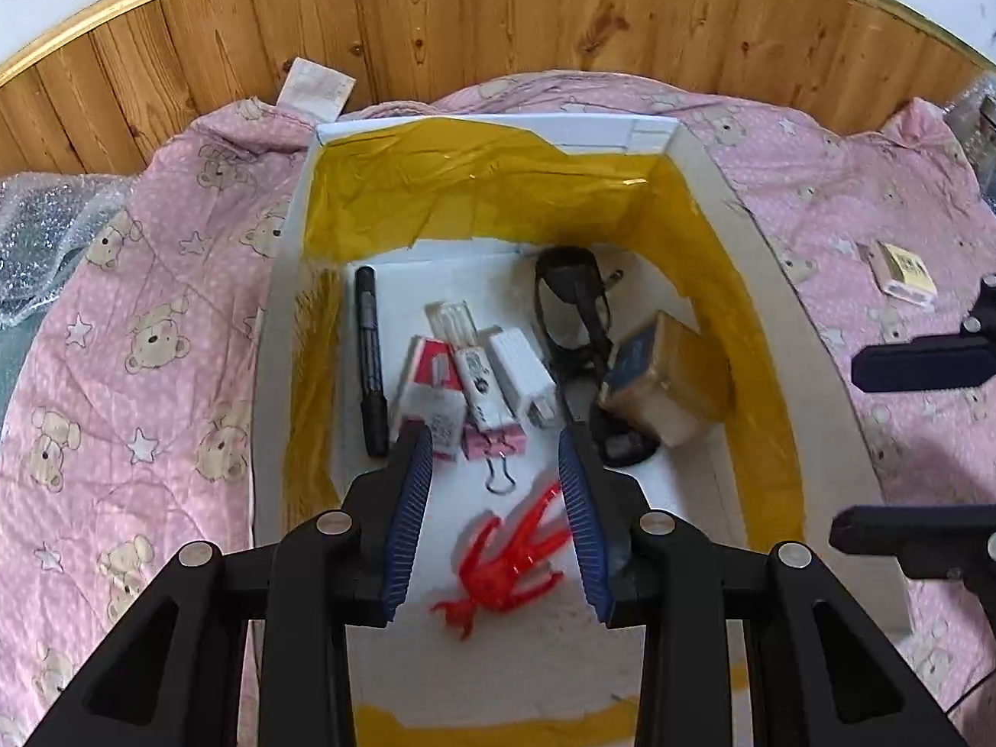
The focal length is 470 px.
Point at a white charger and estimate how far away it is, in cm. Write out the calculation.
Pixel: (522, 375)
Endpoints: (498, 330), (549, 426)
Span in the image = sqrt((549 - 498)**2 + (426 - 330)**2) = 109 px
Real span ~ 6.3 cm
Distance from the camera = focal length * real span / span in the image = 470 * 6.3 / 109 = 27.2 cm
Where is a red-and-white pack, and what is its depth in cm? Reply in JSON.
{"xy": [429, 387], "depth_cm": 26.4}
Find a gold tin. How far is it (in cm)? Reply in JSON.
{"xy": [664, 379], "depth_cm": 21.1}
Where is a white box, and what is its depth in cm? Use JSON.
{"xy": [760, 270], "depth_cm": 20.0}
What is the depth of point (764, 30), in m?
0.382
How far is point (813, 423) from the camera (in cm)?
16.5
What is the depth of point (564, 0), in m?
0.357
